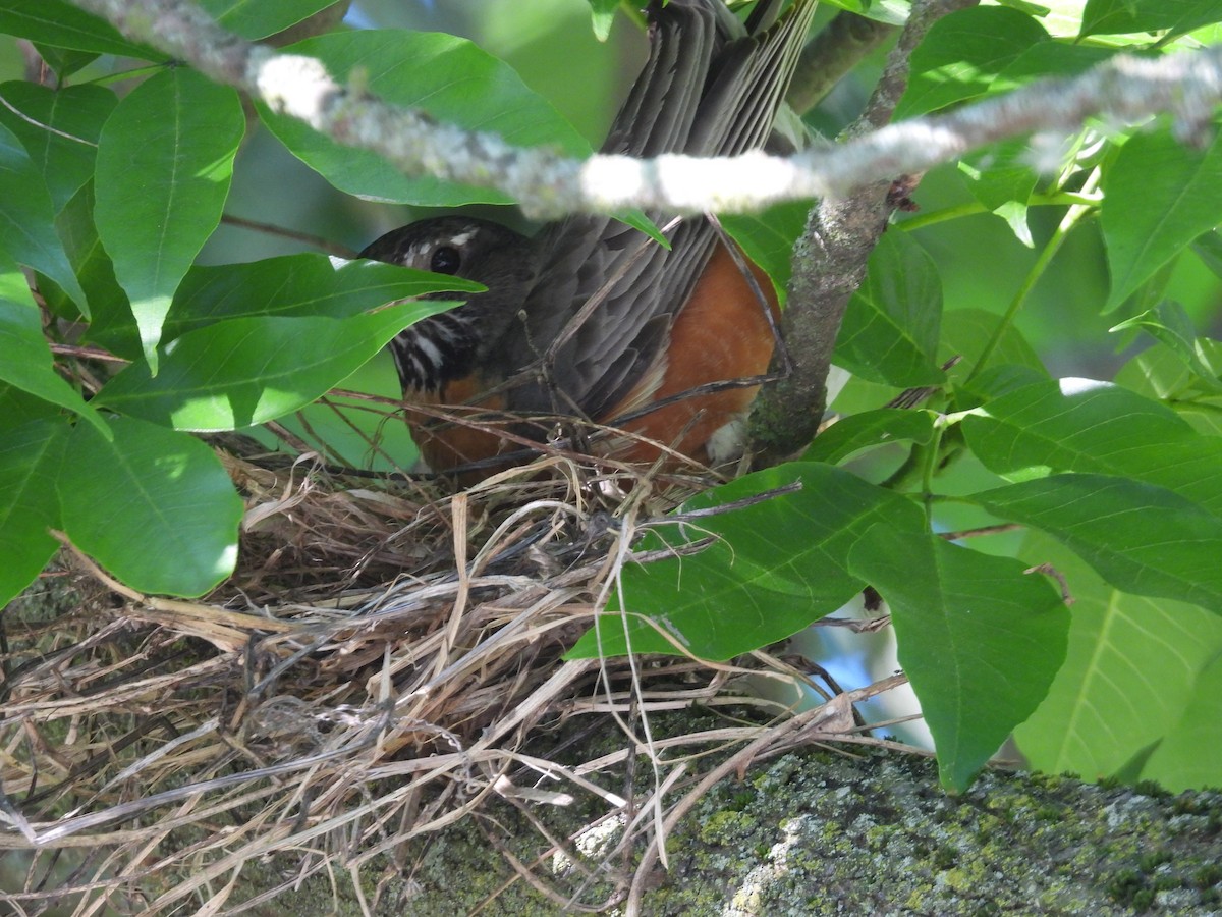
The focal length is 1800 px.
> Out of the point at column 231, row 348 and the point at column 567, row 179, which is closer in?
point at column 567, row 179
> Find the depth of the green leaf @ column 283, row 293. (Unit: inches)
21.5
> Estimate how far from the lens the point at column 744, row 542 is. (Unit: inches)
20.4
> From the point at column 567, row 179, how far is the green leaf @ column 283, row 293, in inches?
7.6
